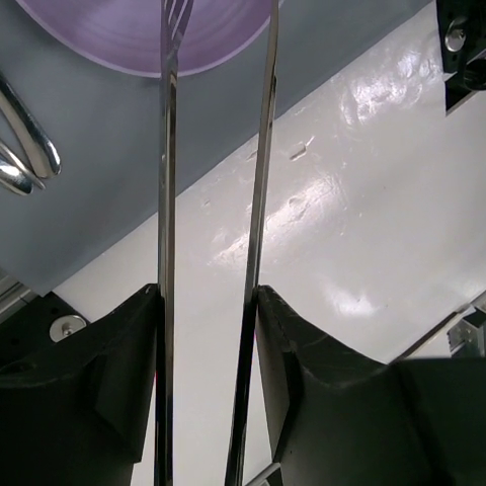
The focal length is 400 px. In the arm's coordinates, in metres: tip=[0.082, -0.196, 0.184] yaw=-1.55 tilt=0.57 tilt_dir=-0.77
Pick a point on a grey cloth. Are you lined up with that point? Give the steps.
Grey cloth: pixel (98, 111)
Going straight down, the gripper lands at: (114, 168)
Gap right in the picture ≈ -0.005 m
Gap up in the picture ≈ 0.040 m
Picture right, in the arm's axes = (cos(yaw), sin(yaw)) = (cos(-1.55), sin(-1.55)) = (0.021, -1.000)
Picture up, in the arm's axes = (-sin(yaw), cos(yaw)) = (1.000, 0.021)
Move = gap right × picture right + gap up × picture up = -0.005 × (0.021, -1.000) + 0.040 × (1.000, 0.021) = (0.040, 0.006) m
Goal = tip + move = (0.082, -0.196) + (0.040, 0.006) = (0.122, -0.190) m
Distance to move = √(0.040² + 0.006²) = 0.040 m
Lined up (within 0.02 m)? 0.040 ≥ 0.02, so no
